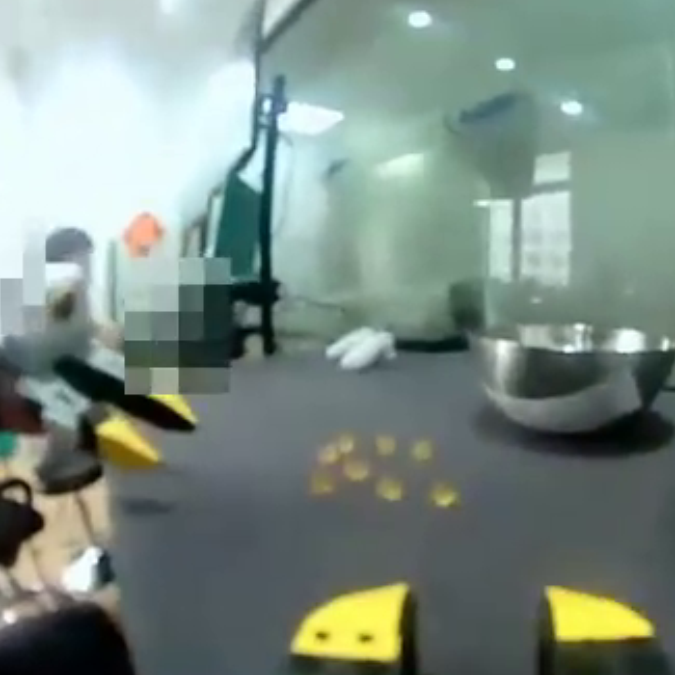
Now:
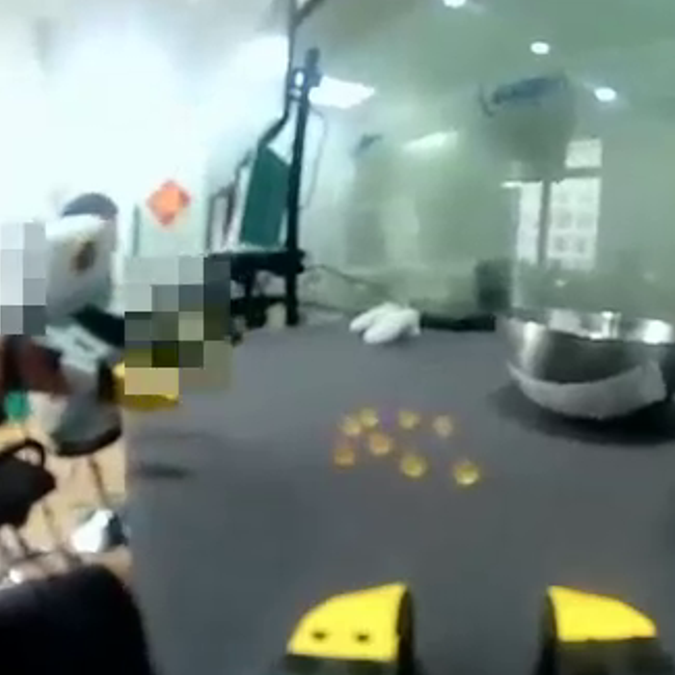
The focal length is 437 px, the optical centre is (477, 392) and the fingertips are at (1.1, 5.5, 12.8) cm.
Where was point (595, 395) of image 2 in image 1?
[570, 408]
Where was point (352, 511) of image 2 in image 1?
[332, 537]
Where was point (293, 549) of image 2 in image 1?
[276, 576]
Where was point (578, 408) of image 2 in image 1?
[554, 422]
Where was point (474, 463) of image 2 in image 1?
[449, 485]
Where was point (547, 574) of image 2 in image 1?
[538, 580]
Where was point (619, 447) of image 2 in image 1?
[600, 458]
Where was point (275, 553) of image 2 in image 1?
[258, 581]
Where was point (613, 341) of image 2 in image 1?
[587, 353]
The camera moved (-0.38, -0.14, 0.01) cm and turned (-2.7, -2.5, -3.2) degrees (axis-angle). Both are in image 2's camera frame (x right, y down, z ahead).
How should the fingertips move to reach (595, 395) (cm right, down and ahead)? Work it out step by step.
Same point in image 1: (570, 408)
Lens distortion: small
With the camera's turn undone = (570, 408) rotated by (2.7, 2.5, 3.2) degrees = (590, 393)
Shift in x = 590 − 595 = -5 px, too small to triangulate
Depth by eye ≈ 33.9 cm
Right of the camera ≈ 9.4 cm
Down from the camera ≈ 0.3 cm
Offset = (right, down, depth) − fingertips = (9.4, 0.3, 33.9) − (1.1, 5.5, 12.8) = (8.3, -5.2, 21.1) cm
Between the fingers? no
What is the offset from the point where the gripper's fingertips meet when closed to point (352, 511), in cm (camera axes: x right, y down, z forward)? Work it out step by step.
Same point in image 1: (332, 537)
Lens distortion: too large to triangulate
Depth by eye ≈ 23.5 cm
Right of the camera ≈ -7.1 cm
Down from the camera ≈ 6.8 cm
Offset = (right, down, depth) − fingertips = (-7.1, 6.8, 23.5) − (1.1, 5.5, 12.8) = (-8.2, 1.3, 10.7) cm
Between the fingers? no
